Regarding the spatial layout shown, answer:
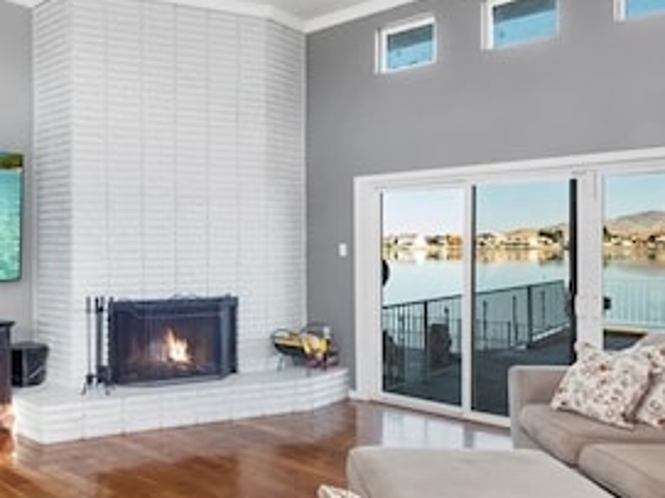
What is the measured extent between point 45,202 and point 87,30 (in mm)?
1353

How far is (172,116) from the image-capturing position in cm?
515

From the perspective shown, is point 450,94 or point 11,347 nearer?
point 11,347

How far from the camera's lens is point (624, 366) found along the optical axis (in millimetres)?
3583

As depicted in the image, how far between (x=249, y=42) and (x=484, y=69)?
1.90 meters

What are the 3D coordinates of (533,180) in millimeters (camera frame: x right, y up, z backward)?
(1404, 500, -5135)

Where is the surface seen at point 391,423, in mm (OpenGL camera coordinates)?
(397, -1312, -5111)

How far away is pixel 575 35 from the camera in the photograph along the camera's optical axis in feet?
16.0

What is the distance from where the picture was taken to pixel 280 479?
12.3 ft

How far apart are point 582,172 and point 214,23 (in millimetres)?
3016

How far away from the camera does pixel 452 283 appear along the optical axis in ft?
18.2

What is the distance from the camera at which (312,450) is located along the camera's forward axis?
435 centimetres

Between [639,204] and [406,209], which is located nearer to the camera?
[639,204]

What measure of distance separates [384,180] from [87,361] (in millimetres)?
2856

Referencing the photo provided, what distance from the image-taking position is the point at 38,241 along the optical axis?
193 inches

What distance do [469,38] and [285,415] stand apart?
3232mm

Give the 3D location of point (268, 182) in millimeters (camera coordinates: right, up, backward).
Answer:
(-593, 579, -5734)

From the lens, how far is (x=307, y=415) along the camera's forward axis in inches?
206

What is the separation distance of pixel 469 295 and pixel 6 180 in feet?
12.1

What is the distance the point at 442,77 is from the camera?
17.7ft

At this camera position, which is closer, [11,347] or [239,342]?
[11,347]
